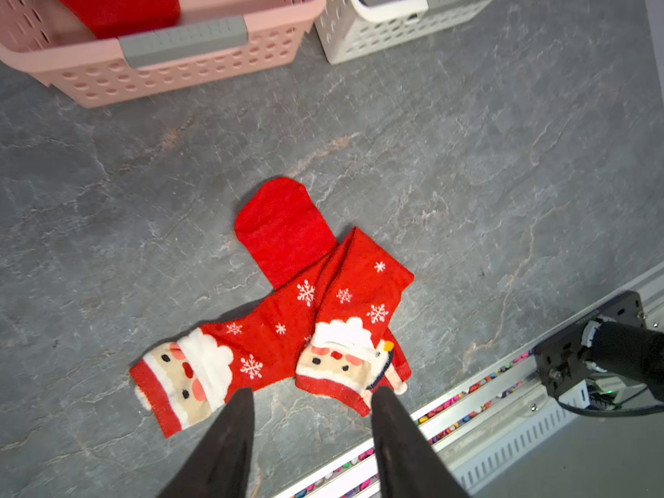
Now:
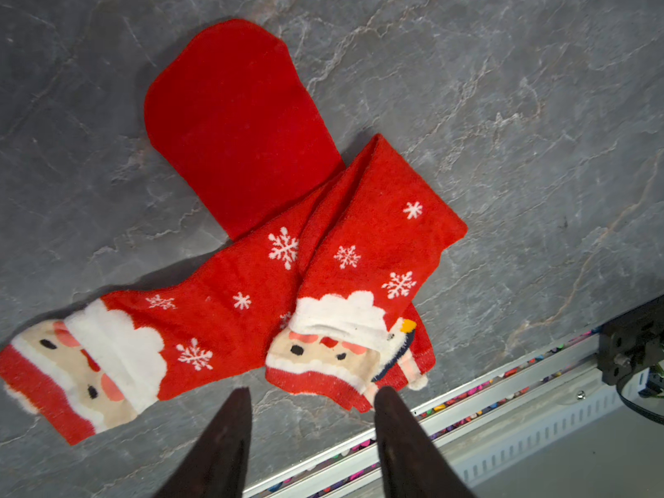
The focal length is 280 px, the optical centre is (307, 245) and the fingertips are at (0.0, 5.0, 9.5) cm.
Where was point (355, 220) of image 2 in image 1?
[346, 273]
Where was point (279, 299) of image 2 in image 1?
[303, 326]
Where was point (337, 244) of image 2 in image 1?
[337, 288]
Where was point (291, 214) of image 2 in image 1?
[309, 272]
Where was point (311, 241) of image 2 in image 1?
[322, 287]
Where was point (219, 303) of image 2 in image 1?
[268, 329]
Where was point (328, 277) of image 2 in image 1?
[334, 308]
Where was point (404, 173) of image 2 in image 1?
[372, 246]
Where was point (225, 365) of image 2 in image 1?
[269, 374]
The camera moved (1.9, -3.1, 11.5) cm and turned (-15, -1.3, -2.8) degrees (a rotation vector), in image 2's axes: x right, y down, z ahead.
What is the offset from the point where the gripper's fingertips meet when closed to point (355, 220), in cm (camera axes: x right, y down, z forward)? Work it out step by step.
Same point in image 1: (346, 273)
Lens distortion: small, but non-square pixels can throw off triangulation
Depth ≈ 16.0 cm
Right of the camera = (x − centre x) × depth ÷ focal length = (355 − 307) × 16.0 ÷ 280 = 2.7 cm
Down from the camera = (y − centre y) × depth ÷ focal length = (220 − 245) × 16.0 ÷ 280 = -1.4 cm
Offset = (right, down, depth) − fingertips = (2.7, -1.4, 16.0) − (0.0, 5.0, 9.5) = (2.7, -6.4, 6.5) cm
Between the fingers? no
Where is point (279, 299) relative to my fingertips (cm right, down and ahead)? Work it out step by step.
Same point in image 1: (303, 326)
Lens distortion: small, but non-square pixels can throw off triangulation
Depth ≈ 17.9 cm
Right of the camera ≈ -1.8 cm
Down from the camera ≈ 3.2 cm
Offset = (right, down, depth) − fingertips = (-1.8, 3.2, 17.9) − (0.0, 5.0, 9.5) = (-1.8, -1.8, 8.4) cm
Between the fingers? no
